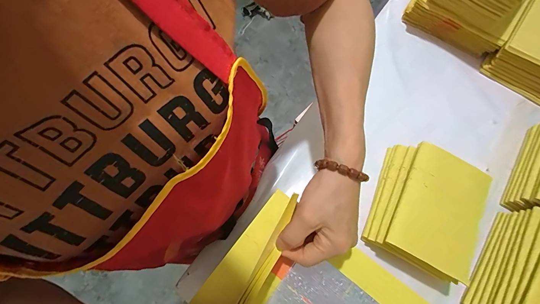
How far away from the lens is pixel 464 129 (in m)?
0.501

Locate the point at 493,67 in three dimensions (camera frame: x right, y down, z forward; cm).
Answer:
(41.1, -15.6, 50.5)

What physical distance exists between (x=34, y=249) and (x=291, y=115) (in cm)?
137.5

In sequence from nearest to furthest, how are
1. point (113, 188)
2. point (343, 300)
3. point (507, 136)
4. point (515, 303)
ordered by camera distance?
point (113, 188) → point (343, 300) → point (515, 303) → point (507, 136)

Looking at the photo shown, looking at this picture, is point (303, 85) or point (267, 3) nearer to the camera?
point (267, 3)

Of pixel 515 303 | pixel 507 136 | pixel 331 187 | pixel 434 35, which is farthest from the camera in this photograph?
pixel 434 35

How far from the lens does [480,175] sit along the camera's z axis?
390 millimetres

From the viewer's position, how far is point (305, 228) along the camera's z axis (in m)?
0.242

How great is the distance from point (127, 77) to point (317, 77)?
18.9 centimetres

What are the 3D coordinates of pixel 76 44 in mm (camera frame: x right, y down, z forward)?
(-93, -52, 132)

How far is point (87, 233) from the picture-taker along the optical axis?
0.176m

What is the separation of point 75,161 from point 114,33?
74 mm

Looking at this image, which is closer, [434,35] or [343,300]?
[343,300]

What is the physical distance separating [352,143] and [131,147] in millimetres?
185

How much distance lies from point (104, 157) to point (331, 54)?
212mm

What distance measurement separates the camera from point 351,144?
25.7cm

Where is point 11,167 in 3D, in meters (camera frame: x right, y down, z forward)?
(-0.130, 0.008, 0.138)

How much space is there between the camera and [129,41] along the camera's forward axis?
14.6 cm

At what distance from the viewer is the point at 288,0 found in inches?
9.43

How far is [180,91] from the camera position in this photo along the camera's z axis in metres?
0.173

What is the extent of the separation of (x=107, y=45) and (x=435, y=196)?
0.404 metres

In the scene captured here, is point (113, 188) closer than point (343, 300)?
Yes

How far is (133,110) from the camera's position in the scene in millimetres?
164
